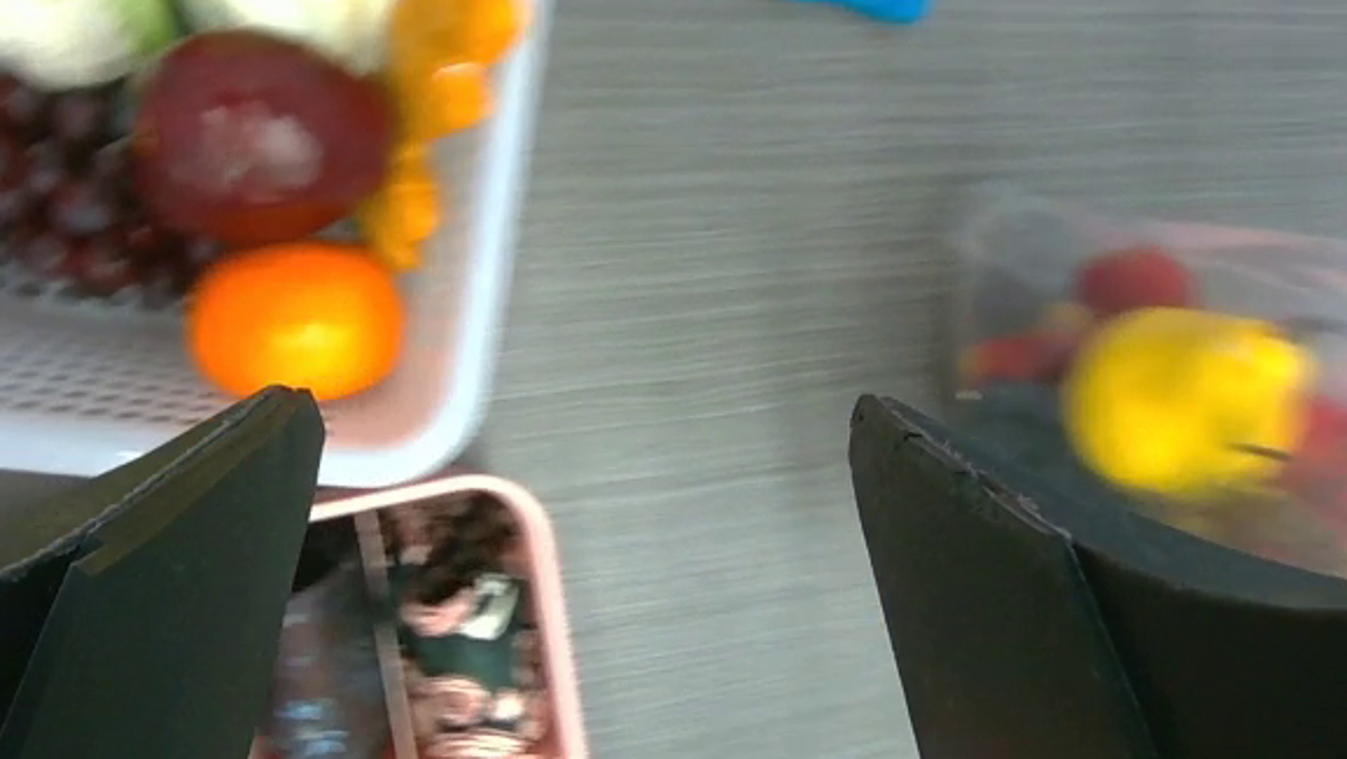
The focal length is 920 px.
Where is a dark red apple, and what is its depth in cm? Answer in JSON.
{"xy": [260, 141], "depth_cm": 29.1}
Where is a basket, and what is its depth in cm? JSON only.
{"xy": [68, 386], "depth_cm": 32.0}
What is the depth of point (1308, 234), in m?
0.552
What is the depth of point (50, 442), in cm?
28.9
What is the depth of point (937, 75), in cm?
49.1
